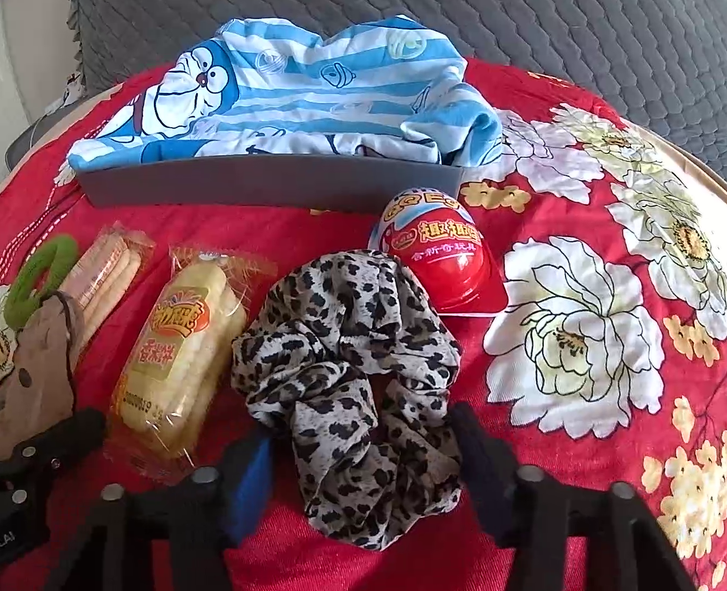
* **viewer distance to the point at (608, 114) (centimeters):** 29.1
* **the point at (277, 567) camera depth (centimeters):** 8.0
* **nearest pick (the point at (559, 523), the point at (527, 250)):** point at (559, 523)
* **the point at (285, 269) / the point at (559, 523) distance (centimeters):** 14.8
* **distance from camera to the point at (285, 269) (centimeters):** 15.9
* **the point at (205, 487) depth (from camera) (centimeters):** 6.5
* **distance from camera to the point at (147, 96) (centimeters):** 23.1
